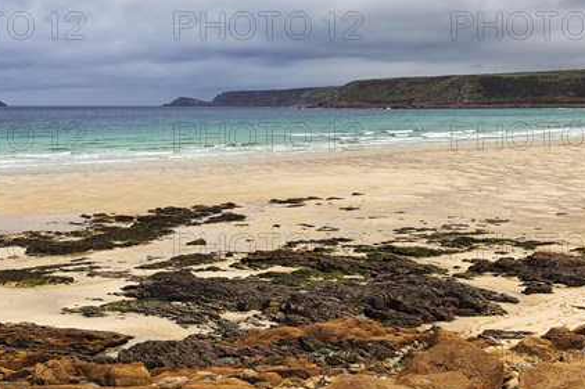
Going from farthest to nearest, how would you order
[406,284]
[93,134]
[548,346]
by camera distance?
[93,134]
[406,284]
[548,346]

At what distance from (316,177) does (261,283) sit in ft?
64.0

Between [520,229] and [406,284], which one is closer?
[406,284]

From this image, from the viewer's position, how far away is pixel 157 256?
16.2 metres

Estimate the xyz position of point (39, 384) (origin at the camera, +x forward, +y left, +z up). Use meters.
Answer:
(7.98, 3.11, -2.34)

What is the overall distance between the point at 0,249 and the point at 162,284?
7294 millimetres

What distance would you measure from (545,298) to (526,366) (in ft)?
14.6

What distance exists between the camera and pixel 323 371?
27.1ft

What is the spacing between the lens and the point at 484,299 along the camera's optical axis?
1148 cm

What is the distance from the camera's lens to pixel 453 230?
1877cm

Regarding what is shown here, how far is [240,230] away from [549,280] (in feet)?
31.3

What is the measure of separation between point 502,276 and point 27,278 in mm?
10055

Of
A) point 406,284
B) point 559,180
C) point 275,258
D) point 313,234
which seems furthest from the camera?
point 559,180

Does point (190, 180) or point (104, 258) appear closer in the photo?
point (104, 258)

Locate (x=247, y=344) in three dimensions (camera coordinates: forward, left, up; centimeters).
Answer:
(938, 66, -219)

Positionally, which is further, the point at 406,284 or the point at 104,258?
the point at 104,258

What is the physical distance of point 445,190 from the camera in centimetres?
2739

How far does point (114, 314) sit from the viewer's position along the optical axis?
1117 cm

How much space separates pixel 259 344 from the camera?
30.6ft

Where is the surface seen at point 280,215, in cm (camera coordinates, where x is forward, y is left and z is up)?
(2196, 40, -71)

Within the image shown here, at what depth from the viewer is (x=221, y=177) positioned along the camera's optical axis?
108 feet

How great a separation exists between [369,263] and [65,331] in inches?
279

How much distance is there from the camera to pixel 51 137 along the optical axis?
240 feet
